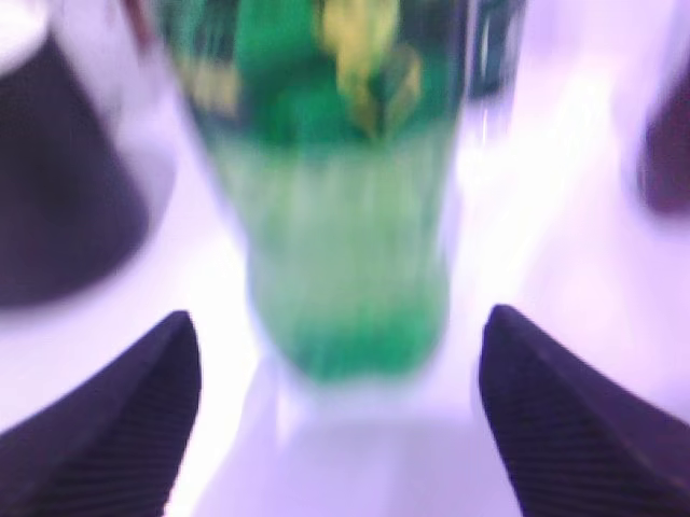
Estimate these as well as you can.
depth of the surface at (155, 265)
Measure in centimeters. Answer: 20.2 cm
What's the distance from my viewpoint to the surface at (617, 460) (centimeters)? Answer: 6.6 cm
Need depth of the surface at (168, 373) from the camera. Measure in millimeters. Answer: 102 mm
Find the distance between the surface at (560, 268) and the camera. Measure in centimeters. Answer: 20.3 cm
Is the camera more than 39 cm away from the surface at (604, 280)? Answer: no
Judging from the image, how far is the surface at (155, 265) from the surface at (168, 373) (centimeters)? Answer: 10.9 cm
